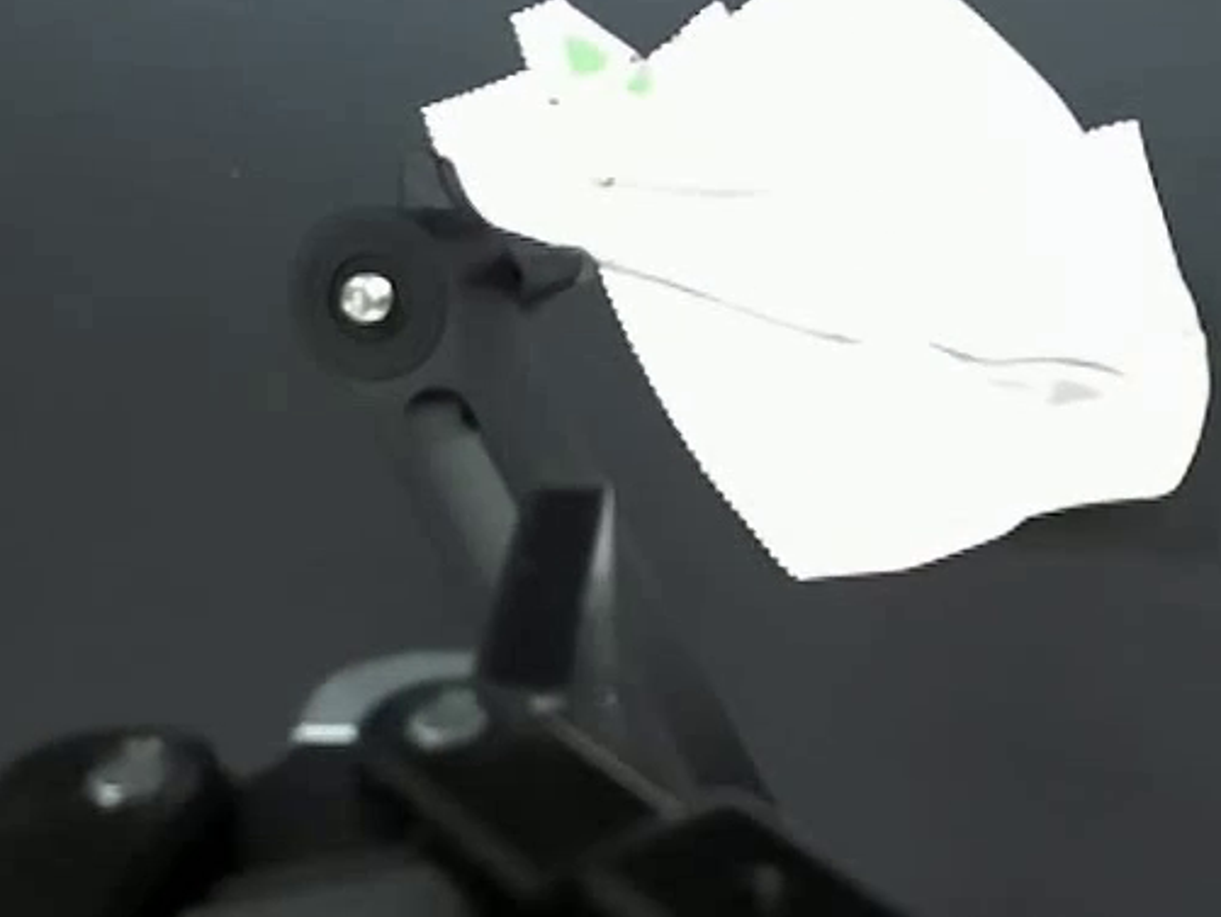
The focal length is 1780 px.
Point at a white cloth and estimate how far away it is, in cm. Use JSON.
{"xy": [879, 246], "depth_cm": 46.5}
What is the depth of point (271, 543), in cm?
49.8
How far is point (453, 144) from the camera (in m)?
0.483
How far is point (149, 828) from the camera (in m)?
0.103
